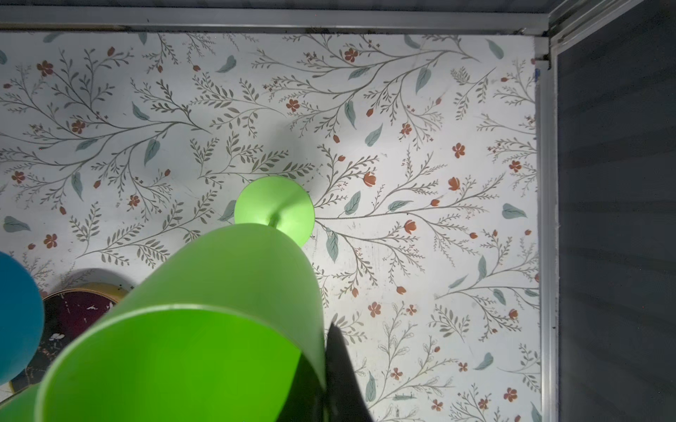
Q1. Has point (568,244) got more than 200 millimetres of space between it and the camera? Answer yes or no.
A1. Yes.

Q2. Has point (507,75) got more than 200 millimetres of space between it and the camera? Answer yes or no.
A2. Yes.

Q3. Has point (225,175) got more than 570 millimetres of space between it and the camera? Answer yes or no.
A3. No.

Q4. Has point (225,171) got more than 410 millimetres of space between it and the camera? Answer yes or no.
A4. No.

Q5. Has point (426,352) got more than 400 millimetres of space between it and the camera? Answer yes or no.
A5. No.

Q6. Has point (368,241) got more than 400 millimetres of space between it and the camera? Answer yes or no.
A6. No.

